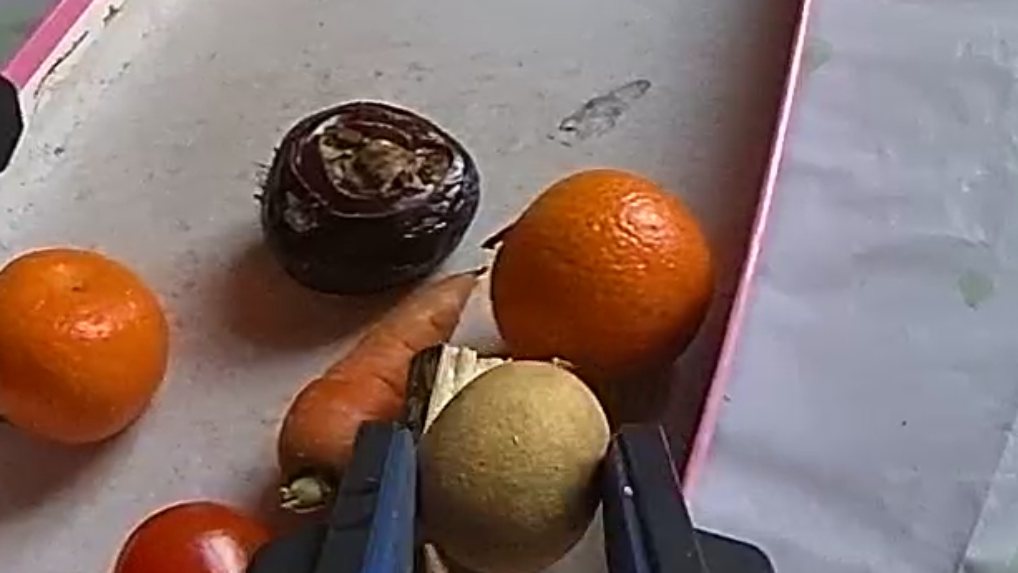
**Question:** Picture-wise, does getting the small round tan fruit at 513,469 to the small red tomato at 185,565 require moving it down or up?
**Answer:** Down.

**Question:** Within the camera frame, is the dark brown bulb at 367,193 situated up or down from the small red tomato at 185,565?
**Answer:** Up.

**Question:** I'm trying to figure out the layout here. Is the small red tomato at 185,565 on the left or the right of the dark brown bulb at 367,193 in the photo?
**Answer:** Left.

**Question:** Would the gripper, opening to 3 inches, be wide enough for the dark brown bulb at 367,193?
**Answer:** Yes.

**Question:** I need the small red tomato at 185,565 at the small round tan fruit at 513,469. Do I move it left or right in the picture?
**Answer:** Right.

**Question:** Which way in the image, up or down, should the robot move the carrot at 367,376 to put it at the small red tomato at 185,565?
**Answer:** Down.

